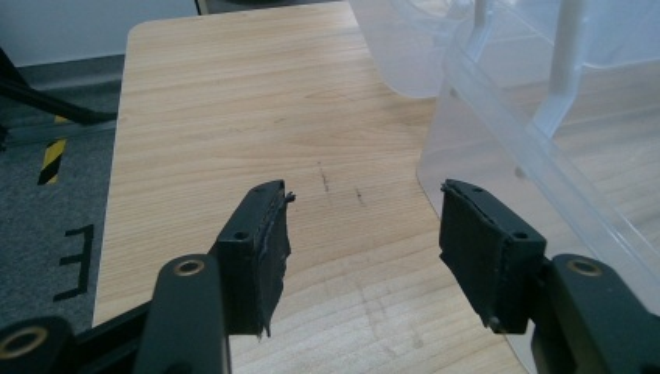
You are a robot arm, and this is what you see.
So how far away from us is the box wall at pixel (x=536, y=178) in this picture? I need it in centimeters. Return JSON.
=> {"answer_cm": 13.7}
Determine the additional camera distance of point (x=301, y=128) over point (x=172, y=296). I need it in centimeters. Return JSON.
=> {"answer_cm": 22.3}
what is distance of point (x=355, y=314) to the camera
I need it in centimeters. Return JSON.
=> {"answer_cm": 19.1}
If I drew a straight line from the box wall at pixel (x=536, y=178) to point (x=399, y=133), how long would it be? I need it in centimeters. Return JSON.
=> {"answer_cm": 15.5}
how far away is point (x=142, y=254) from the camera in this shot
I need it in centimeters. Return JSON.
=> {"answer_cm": 21.0}
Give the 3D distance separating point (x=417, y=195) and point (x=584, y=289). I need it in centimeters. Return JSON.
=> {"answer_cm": 18.5}
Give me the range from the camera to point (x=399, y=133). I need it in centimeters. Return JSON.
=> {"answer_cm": 28.4}
